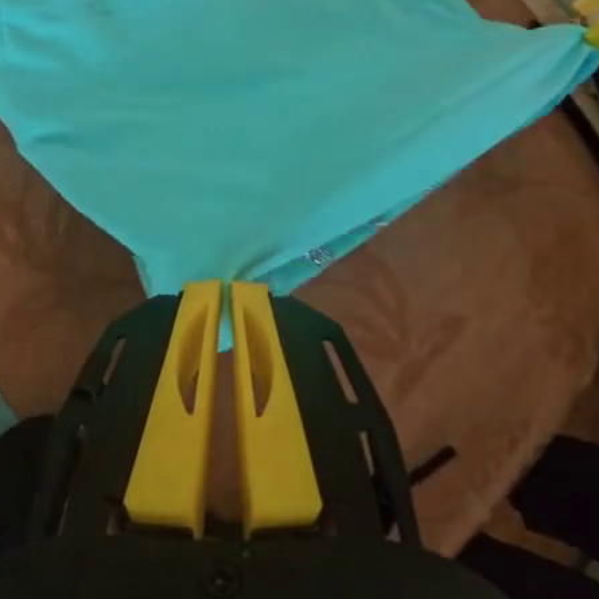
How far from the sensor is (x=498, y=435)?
335 mm

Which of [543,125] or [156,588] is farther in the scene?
[543,125]

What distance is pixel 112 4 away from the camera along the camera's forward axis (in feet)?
0.816

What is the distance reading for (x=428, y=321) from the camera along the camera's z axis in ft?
1.071

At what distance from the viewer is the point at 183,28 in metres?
0.267

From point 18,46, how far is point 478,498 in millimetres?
583

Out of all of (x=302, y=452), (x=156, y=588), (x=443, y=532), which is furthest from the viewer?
(x=443, y=532)

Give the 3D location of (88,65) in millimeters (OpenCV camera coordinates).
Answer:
(-167, -194, 242)

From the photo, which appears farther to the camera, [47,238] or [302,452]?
[47,238]

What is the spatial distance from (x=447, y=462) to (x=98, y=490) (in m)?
0.327

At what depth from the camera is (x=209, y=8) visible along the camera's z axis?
27.5cm

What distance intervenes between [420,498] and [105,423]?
1.027 feet

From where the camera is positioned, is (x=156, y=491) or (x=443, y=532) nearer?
(x=156, y=491)

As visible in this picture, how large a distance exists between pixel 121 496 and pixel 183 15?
36.3 centimetres

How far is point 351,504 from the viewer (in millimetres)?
66

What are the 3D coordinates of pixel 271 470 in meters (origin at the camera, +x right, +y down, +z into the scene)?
(-0.005, 0.033, 0.070)

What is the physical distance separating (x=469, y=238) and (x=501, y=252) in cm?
4.3

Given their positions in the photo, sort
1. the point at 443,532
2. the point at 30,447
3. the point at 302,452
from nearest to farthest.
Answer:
the point at 302,452 < the point at 30,447 < the point at 443,532

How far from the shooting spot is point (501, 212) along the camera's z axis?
363mm

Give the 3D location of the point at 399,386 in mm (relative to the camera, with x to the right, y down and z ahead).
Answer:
(85, 73, 313)

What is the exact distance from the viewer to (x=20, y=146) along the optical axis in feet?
0.723

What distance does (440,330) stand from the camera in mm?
329

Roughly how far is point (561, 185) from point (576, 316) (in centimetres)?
15.7
